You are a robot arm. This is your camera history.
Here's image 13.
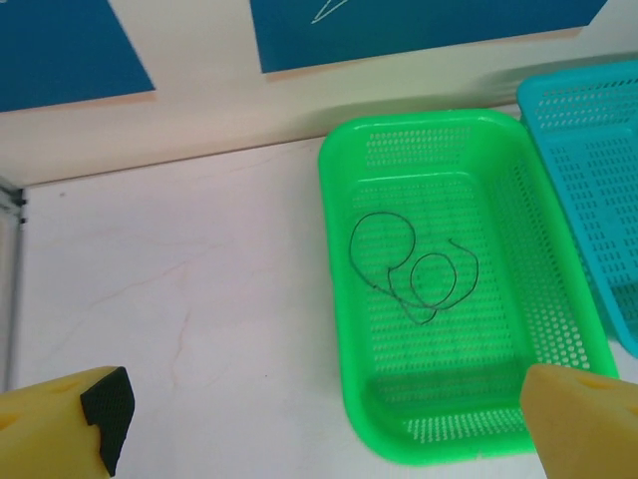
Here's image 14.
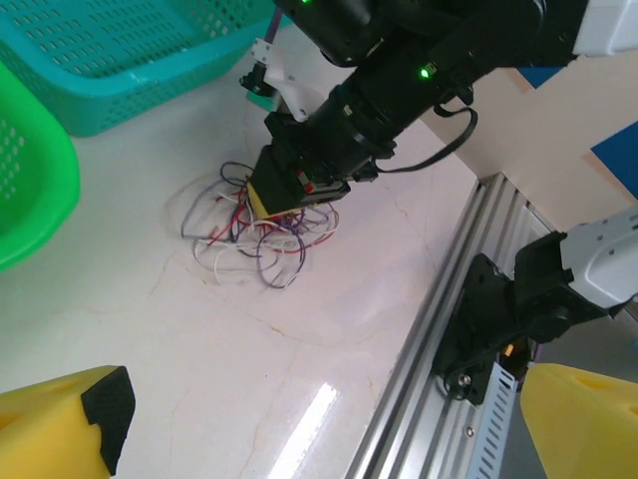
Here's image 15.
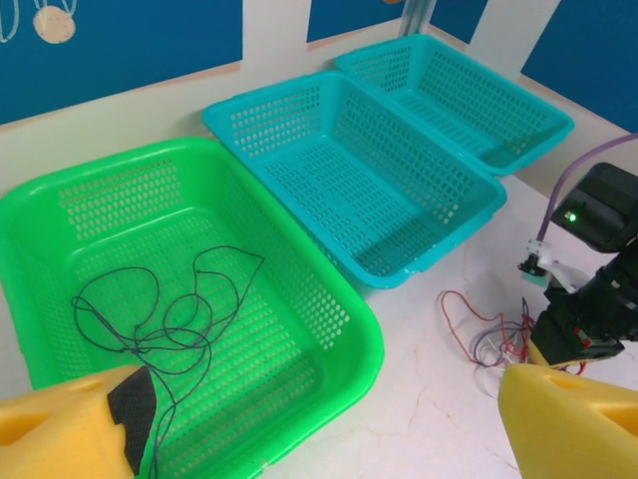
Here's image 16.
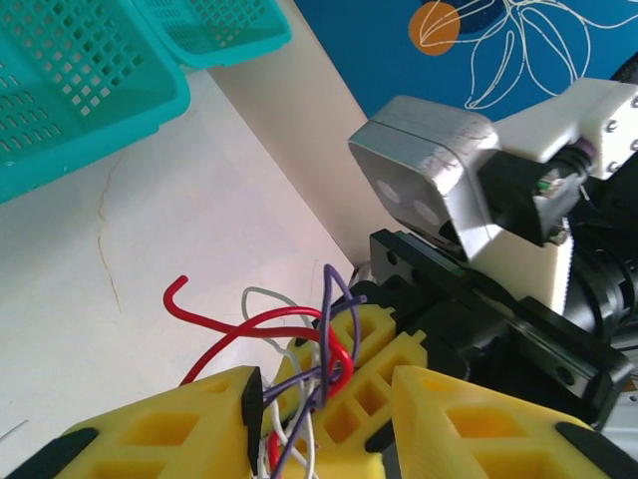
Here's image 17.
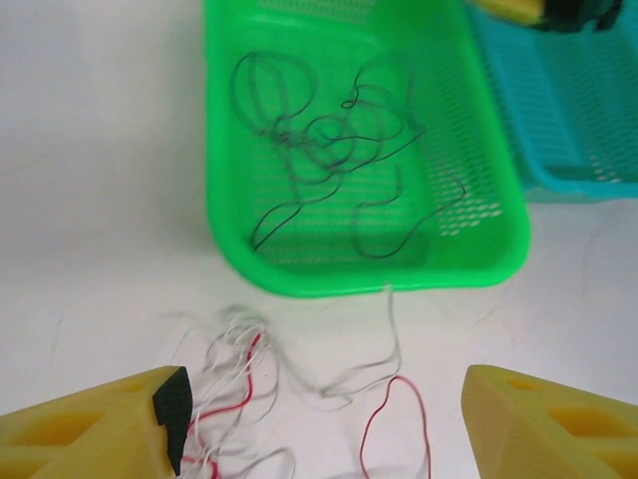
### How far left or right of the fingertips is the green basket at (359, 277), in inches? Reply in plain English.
My estimate is 0.9 in right.

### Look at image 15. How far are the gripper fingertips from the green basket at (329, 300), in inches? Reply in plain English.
11.8 in.

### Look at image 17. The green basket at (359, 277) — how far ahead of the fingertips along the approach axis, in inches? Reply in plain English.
6.2 in forward.

